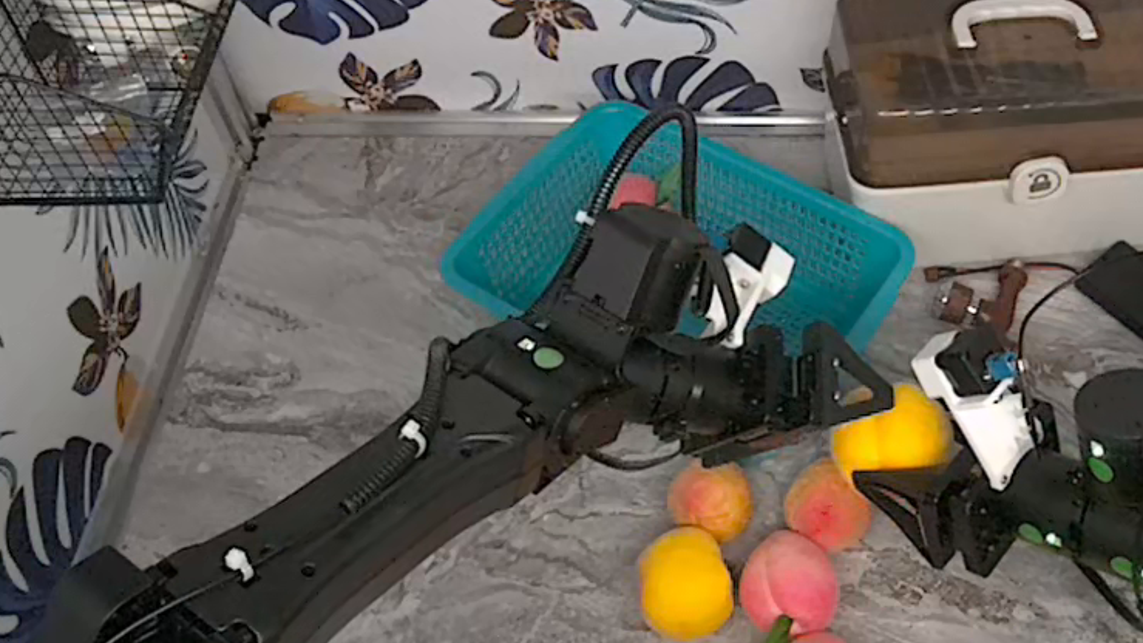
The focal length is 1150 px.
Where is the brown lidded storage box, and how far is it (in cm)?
(975, 113), 95.0 cm
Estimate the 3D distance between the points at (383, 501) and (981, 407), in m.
0.335
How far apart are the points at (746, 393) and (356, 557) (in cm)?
27.5
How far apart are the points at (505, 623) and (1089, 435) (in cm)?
50.8
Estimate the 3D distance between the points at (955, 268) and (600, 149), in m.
0.364
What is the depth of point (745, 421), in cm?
69.7
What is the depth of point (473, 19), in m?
1.181
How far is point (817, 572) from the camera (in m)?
0.859
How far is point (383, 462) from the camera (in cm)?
52.7
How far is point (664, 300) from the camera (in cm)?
65.3
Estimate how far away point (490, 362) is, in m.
0.598
